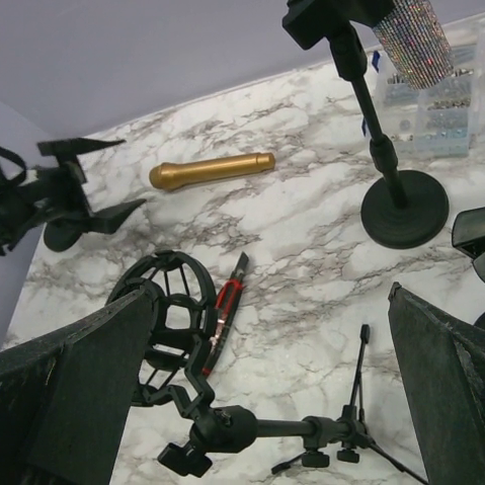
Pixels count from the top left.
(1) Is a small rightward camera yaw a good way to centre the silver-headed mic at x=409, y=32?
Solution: yes
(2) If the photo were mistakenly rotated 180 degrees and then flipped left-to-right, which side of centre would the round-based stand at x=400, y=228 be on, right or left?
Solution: right
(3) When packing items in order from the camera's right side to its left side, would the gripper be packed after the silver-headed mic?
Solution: yes
